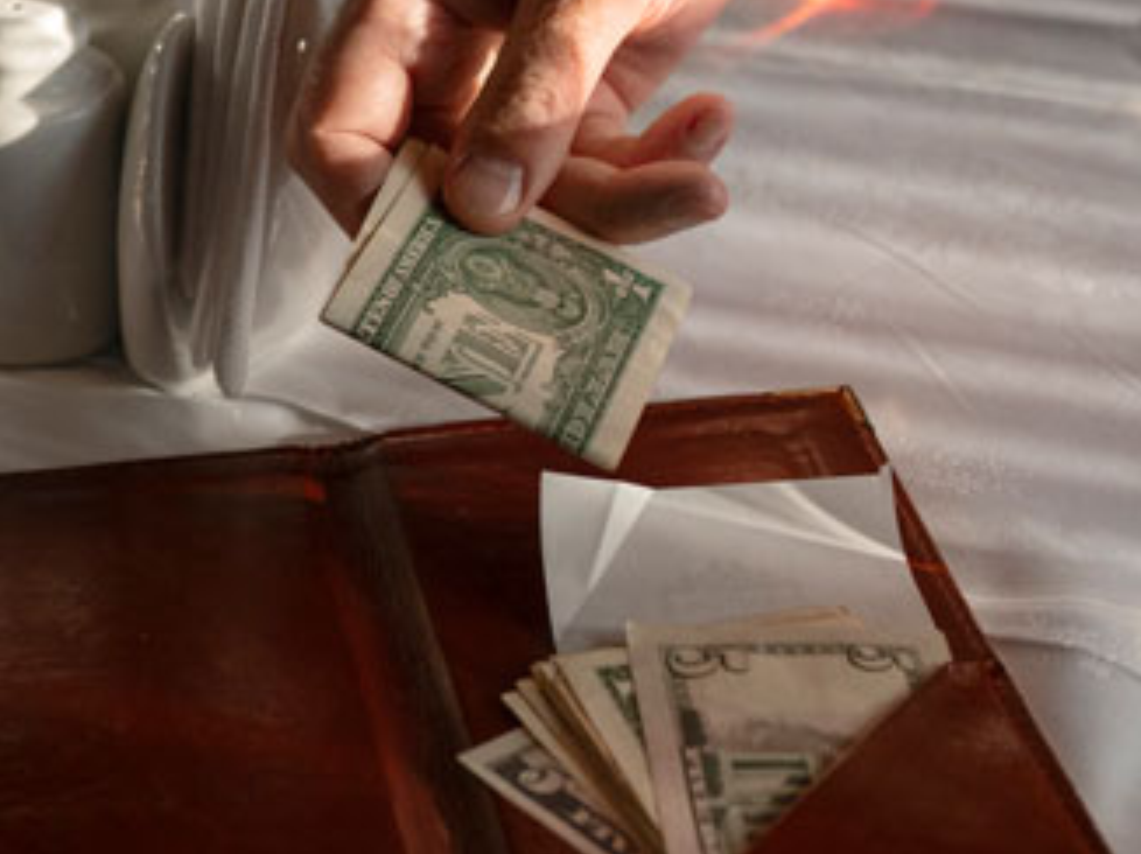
the leather folder at (x=309, y=792) z distance from camera: 69.7 cm.
depth reading for the banknote at (x=509, y=313): 77.1 cm.
